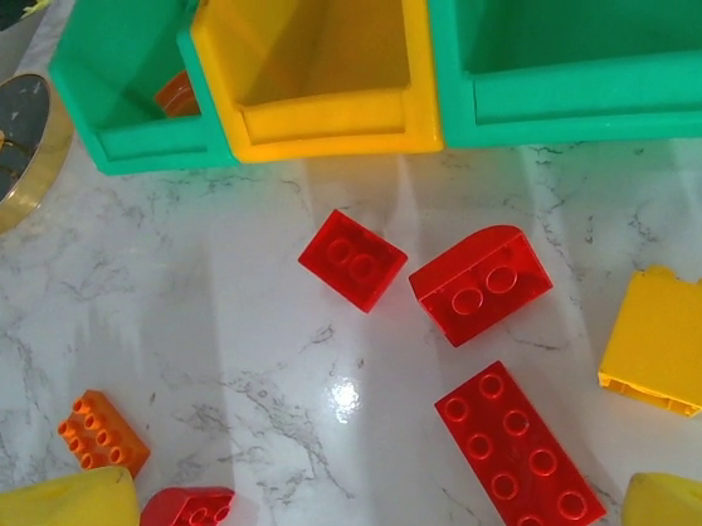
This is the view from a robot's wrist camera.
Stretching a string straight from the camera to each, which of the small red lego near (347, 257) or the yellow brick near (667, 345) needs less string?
the yellow brick
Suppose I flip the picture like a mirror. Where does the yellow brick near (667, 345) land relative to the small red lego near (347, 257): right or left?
left
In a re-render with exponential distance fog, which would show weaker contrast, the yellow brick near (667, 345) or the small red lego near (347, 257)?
the small red lego
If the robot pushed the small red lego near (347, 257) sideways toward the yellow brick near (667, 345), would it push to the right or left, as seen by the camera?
right
